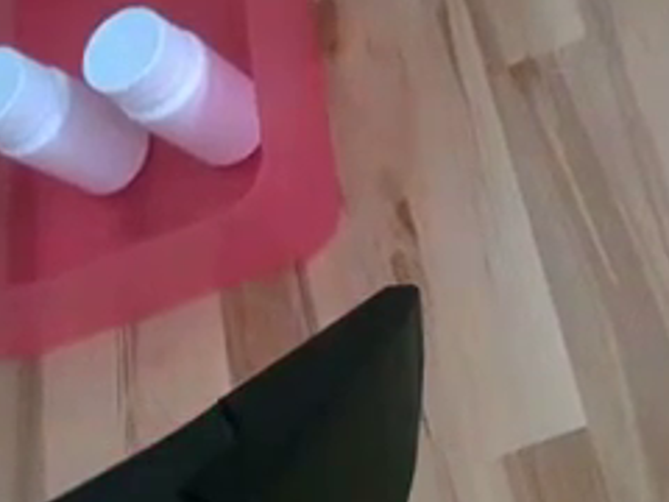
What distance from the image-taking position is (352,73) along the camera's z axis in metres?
0.392

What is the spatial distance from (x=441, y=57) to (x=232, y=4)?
0.387 ft

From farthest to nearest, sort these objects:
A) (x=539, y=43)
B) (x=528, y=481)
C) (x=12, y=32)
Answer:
(x=12, y=32)
(x=539, y=43)
(x=528, y=481)

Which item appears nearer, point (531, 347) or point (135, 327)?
point (531, 347)

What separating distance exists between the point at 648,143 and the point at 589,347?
77 mm

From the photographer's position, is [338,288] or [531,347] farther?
[338,288]

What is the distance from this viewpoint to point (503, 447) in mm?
312

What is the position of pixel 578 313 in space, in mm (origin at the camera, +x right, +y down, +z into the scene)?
(85, 23, 311)

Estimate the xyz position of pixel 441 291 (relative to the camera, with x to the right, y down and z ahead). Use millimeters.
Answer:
(41, 15, 341)

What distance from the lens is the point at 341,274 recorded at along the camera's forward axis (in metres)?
0.365

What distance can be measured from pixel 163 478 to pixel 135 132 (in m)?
0.367

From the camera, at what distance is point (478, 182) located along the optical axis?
0.346 m

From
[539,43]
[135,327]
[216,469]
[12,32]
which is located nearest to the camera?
[216,469]

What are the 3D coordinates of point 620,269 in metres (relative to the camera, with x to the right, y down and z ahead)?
(0.100, 0.007, 0.308)

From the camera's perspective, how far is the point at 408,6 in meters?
0.388

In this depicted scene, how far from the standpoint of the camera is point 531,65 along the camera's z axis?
349mm

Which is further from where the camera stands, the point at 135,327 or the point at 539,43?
the point at 135,327

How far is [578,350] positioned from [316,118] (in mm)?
143

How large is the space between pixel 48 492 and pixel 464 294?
0.188 m

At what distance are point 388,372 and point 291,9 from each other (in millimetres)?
315

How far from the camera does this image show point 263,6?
0.352 m

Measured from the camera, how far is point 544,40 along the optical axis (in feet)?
1.147

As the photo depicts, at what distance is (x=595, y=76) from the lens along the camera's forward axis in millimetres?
334
